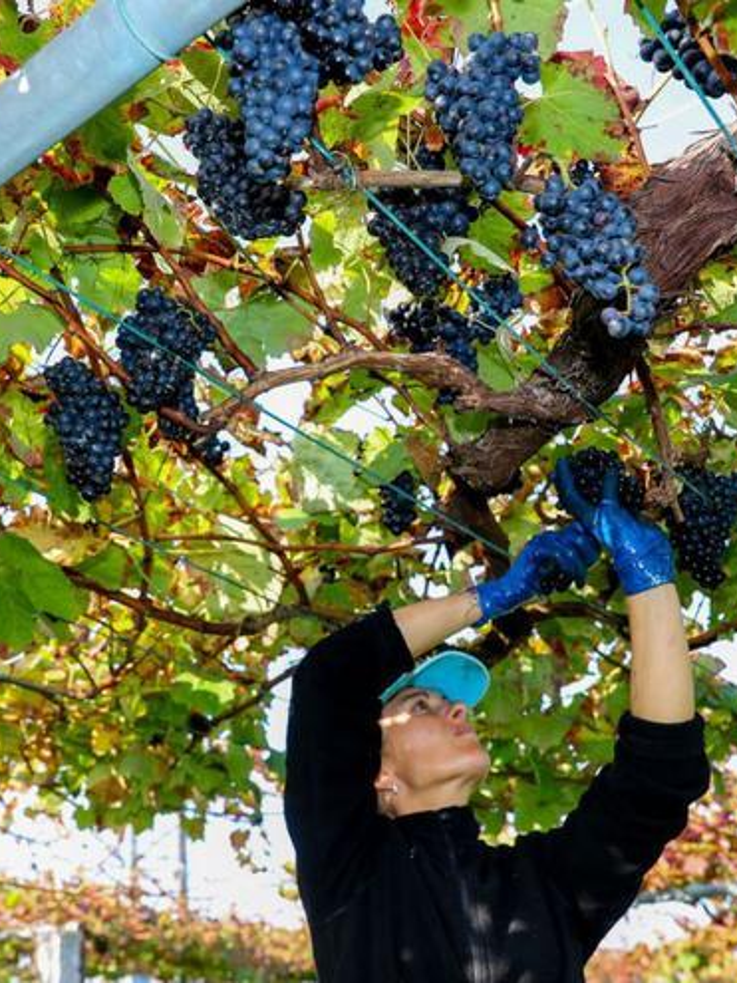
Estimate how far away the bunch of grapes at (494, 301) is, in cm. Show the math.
Edges: (491, 274), (491, 336)
Actual size: about 11.0 cm
Size in the image = 336 - 274 = 62 px
Focal length: about 1270 px
Depth = focal length * actual size / size in the image = 1270 * 11.0 / 62 = 225.3 cm
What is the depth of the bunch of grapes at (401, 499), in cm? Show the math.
Edges: (398, 473), (405, 532)
Actual size: about 14.7 cm
Size in the image = sqrt((405 - 398)^2 + (532 - 473)^2) = 59 px
Depth = focal length * actual size / size in the image = 1270 * 14.7 / 59 = 316.4 cm
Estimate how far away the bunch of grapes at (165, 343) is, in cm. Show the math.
Edges: (155, 288), (155, 411)
Actual size: about 22.2 cm
Size in the image = 411 - 288 = 123 px
Depth = focal length * actual size / size in the image = 1270 * 22.2 / 123 = 229.2 cm
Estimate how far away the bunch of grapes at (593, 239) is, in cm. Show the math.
Edges: (544, 182), (655, 319)
Actual size: about 23.5 cm
Size in the image = sqrt((655 - 544)^2 + (319 - 182)^2) = 176 px
Depth = focal length * actual size / size in the image = 1270 * 23.5 / 176 = 169.6 cm
